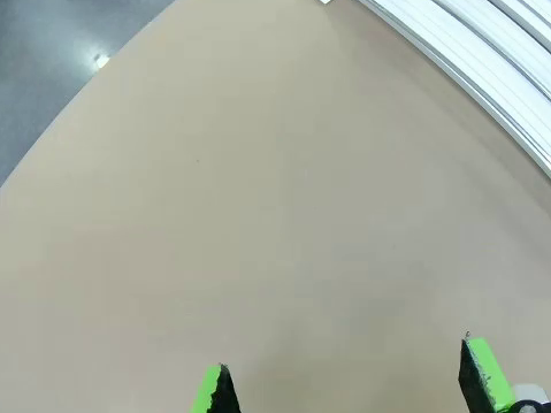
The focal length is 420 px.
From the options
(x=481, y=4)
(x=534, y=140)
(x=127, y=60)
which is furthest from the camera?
(x=127, y=60)

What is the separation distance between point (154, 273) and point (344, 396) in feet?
0.493

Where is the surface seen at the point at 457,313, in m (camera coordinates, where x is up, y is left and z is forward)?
(-0.061, -0.104, 0.218)

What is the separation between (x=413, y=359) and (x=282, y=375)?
3.16 inches

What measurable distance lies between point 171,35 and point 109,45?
4.717 ft

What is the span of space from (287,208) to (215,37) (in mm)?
147

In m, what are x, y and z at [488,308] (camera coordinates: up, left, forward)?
(-0.058, -0.122, 0.213)

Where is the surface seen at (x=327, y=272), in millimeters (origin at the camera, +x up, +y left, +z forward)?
(-39, -31, 245)

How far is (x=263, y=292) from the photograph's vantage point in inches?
10.00

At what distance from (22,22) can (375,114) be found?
7.569 ft

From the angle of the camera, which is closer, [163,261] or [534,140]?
[534,140]

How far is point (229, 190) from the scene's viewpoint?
0.895 feet

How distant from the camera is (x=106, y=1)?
159.4cm

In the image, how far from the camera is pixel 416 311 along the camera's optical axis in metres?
0.226

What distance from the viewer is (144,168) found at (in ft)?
0.972

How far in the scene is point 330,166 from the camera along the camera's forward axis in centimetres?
25.6

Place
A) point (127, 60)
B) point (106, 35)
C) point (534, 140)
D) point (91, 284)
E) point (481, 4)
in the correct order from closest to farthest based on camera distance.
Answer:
point (534, 140) < point (481, 4) < point (91, 284) < point (127, 60) < point (106, 35)

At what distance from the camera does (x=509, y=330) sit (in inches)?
8.16

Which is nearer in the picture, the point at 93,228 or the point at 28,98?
the point at 93,228

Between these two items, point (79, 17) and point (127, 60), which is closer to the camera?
point (127, 60)

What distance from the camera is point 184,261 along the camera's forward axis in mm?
273

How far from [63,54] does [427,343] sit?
6.183 feet

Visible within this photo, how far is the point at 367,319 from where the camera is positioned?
0.233 m
